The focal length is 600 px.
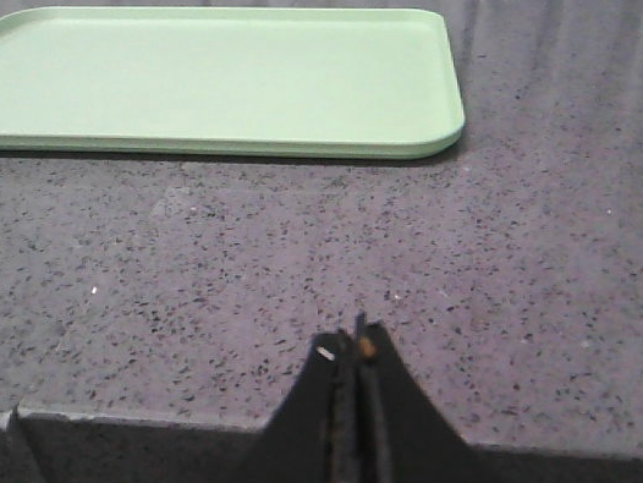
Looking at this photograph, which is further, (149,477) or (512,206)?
(512,206)

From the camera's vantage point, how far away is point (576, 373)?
0.190m

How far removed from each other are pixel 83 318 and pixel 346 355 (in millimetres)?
150

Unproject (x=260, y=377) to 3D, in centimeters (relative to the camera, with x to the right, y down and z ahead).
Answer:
(-1.9, 4.3, 19.5)

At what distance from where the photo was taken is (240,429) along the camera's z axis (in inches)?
7.07

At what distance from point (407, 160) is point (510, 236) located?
8.0 cm

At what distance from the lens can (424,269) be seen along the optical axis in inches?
9.30

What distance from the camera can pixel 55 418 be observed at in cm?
18.6

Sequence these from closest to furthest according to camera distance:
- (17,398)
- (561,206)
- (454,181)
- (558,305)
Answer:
(17,398) < (558,305) < (561,206) < (454,181)

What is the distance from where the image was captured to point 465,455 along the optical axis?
7.3 cm

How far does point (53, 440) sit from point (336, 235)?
128 mm

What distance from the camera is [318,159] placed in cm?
31.7

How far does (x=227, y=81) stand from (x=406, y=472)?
37.0 cm

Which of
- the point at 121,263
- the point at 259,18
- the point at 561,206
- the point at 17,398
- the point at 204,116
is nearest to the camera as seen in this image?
the point at 17,398

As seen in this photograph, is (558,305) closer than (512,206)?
Yes

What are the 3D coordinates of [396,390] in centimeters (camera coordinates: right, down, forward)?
(1.1, 2.2, 8.9)

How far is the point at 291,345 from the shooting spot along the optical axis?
0.206 meters

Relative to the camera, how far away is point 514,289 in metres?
0.224

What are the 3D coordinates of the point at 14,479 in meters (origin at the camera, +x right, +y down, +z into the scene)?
(-0.095, 0.074, 0.196)

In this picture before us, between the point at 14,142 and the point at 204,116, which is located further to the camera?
the point at 204,116

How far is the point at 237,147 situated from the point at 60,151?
99mm

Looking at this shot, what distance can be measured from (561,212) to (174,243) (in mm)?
170

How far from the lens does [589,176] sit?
0.292 meters
